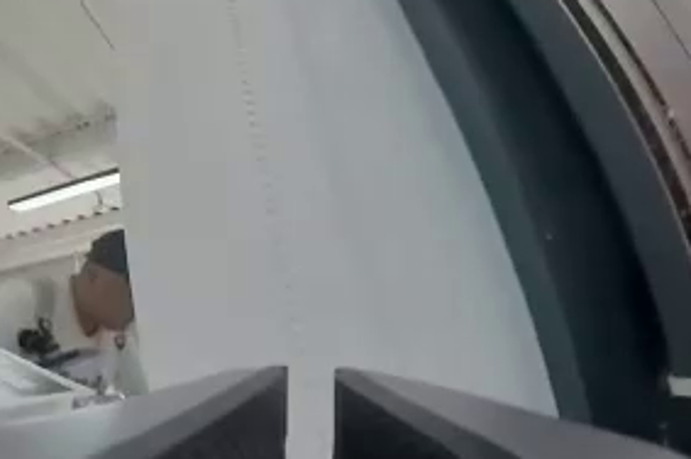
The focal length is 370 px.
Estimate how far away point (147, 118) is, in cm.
24.5
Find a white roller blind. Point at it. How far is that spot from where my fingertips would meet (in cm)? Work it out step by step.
Where the fingertips would meet: pixel (286, 367), depth ≈ 10.7 cm
White roller blind: pixel (282, 67), depth ≈ 25.9 cm
Ahead = object depth - fingertip depth = 25.9 - 10.7 = 15.2 cm
Right of the fingertips ≈ -1.2 cm
Down from the fingertips ≈ -14.6 cm
Total distance = √(ahead² + right² + down²) = √(15.2² + (-1.2)² + (-14.6)²) = 21.1 cm
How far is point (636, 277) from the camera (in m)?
0.162
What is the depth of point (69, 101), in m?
2.409
